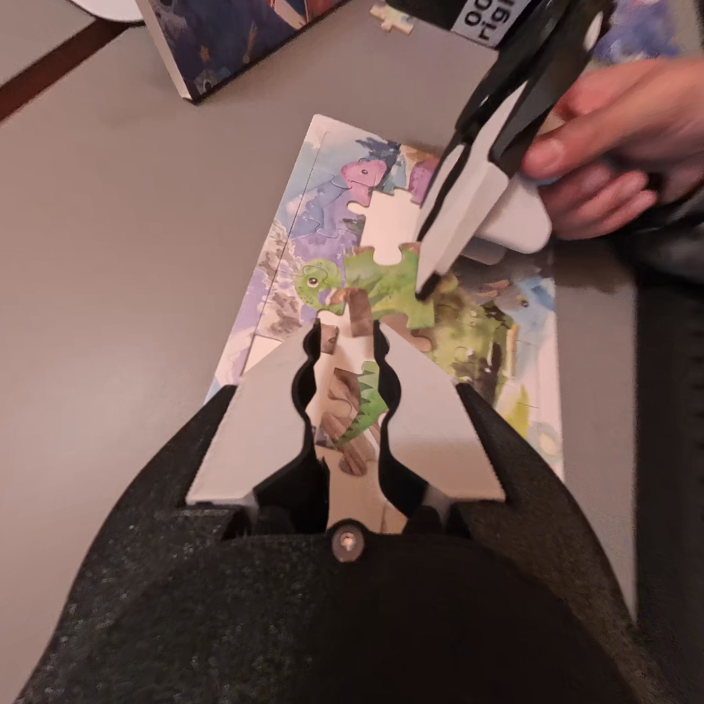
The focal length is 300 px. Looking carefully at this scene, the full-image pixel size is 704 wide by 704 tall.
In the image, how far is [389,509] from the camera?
157mm

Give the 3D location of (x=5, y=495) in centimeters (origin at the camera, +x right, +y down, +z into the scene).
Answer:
(-15.1, 6.2, 12.9)

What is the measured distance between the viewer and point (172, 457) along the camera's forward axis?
70 millimetres

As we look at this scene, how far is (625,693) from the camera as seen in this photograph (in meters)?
0.037

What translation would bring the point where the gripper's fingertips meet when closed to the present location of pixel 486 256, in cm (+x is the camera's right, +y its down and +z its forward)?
(8.4, -4.5, 3.2)

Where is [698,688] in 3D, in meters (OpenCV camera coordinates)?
(0.168, 0.163, 0.143)

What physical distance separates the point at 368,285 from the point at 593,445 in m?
0.181

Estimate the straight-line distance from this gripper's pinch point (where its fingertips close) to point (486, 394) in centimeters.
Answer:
10.3

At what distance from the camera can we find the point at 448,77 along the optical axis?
11.50 inches

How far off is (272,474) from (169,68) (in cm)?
27.8

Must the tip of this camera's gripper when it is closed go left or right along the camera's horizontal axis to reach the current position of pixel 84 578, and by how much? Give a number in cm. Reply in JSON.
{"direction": "left", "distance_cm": 4.6}

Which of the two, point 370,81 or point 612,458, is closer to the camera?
point 612,458

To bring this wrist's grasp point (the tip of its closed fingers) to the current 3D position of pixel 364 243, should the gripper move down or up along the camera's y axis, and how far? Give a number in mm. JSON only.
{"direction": "up", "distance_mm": 63}

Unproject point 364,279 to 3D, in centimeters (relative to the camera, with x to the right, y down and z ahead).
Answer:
(0.7, -4.2, 17.0)

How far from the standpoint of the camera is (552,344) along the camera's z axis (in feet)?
0.702

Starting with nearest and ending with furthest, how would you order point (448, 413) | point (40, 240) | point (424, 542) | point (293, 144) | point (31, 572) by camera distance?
point (424, 542)
point (448, 413)
point (31, 572)
point (40, 240)
point (293, 144)

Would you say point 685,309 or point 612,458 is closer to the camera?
point 612,458

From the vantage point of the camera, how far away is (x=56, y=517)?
0.425 feet

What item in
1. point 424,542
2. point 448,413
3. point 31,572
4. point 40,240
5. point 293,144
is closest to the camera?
point 424,542

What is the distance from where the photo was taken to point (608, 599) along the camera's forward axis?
0.048 metres

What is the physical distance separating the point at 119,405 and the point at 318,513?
0.372 feet

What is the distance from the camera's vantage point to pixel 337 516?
0.152 meters

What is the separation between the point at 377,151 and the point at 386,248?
0.303ft

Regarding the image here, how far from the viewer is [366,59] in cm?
27.5

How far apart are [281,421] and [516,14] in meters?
0.237

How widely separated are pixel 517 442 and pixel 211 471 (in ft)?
0.245

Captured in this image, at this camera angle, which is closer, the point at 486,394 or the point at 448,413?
the point at 448,413
